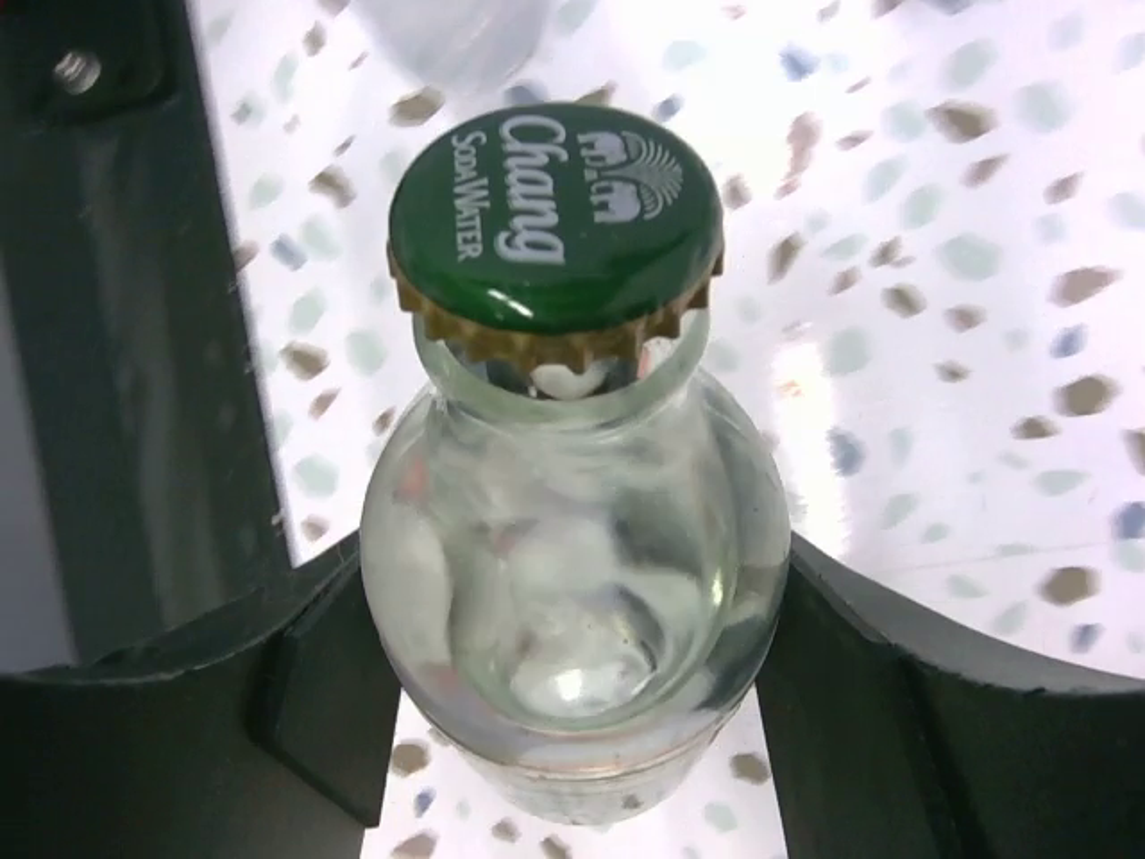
Find the distance between the green cap @ (559,228) and the camera. Give it in cm. Round it. 5 centimetres
width of the green cap @ (559,228) in cm? Round it. 3 centimetres
